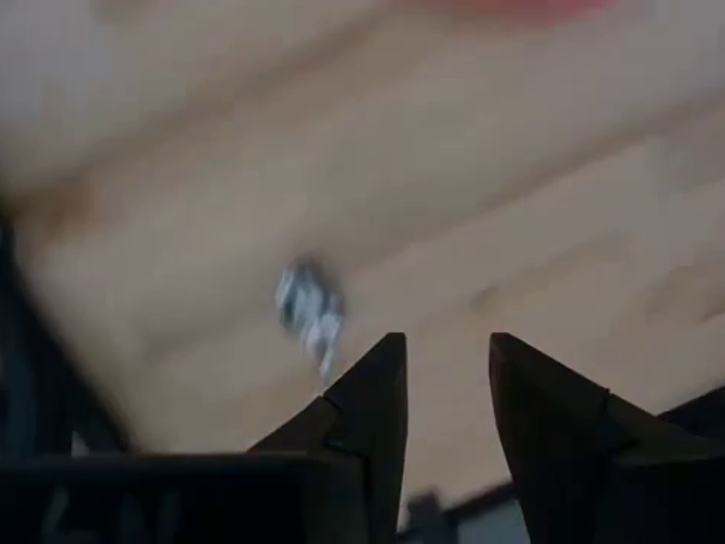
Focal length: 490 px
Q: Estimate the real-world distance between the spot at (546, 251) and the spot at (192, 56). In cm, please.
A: ~25.8 cm
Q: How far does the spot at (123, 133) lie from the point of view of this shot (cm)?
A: ~31.6 cm
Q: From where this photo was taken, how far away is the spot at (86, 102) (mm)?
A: ~312 mm
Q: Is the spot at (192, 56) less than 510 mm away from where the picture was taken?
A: Yes
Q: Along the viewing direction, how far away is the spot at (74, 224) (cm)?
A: ~33.0 cm
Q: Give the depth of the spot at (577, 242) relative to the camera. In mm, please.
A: ~329 mm
